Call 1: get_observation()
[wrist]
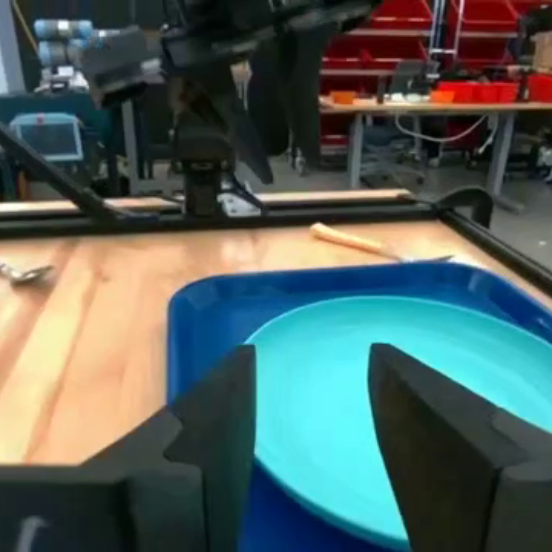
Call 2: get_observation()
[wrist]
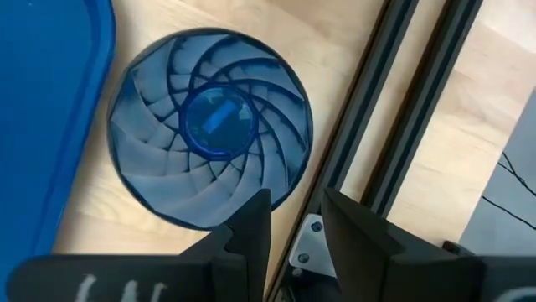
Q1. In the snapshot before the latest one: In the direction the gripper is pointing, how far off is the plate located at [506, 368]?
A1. That'd be 233 mm.

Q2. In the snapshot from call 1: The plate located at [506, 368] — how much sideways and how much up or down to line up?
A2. Translate 176 mm to the right and 143 mm down.

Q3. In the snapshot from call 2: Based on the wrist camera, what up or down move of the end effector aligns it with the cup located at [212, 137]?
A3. Go 19 mm up.

